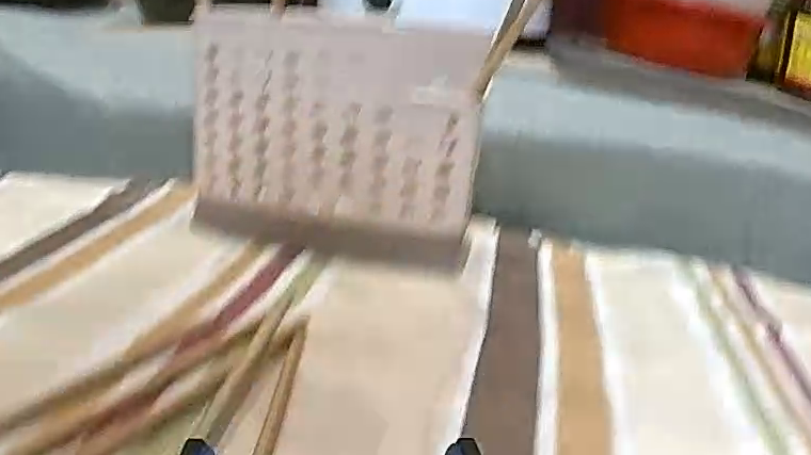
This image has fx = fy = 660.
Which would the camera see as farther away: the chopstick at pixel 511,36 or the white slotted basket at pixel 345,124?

The white slotted basket.

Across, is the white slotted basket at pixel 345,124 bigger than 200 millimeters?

No.

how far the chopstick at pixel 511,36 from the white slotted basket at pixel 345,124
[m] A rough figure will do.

~0.11 meters.

